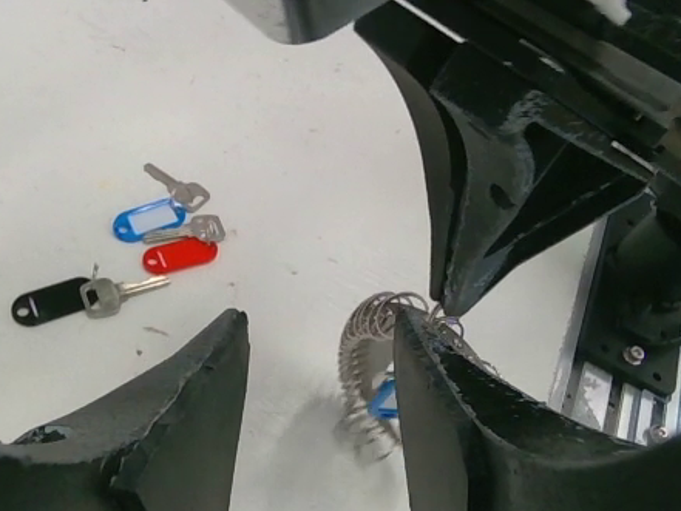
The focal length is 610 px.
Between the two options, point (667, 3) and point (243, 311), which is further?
point (243, 311)

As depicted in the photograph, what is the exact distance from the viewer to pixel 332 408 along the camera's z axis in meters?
0.36

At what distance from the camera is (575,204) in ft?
0.64

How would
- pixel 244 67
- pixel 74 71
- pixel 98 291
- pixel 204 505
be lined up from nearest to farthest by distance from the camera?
pixel 204 505 → pixel 98 291 → pixel 74 71 → pixel 244 67

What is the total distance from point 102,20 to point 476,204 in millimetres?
455

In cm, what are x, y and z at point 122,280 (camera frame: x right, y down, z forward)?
(-13.5, 1.5, 37.1)

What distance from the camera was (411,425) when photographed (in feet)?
0.39

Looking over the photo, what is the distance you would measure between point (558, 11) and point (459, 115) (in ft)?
0.10

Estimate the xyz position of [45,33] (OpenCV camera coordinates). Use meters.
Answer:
(-0.241, -0.181, 0.481)

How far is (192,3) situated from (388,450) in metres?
0.43

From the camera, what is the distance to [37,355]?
330 millimetres

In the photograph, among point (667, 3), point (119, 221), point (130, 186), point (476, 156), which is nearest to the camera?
point (667, 3)

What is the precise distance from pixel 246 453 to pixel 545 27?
277 millimetres

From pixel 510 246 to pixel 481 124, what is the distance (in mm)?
87

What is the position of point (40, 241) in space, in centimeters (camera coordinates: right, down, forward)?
(-18.7, -0.9, 37.1)

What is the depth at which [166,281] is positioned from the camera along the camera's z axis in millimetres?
376

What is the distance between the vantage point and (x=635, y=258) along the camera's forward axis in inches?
17.60

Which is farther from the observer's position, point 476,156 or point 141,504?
point 476,156

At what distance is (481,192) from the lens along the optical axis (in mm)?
163

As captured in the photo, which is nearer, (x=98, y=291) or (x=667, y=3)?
(x=667, y=3)

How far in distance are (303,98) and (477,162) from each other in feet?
1.25

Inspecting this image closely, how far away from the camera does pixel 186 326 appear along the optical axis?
363 millimetres

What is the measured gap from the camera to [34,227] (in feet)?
1.23
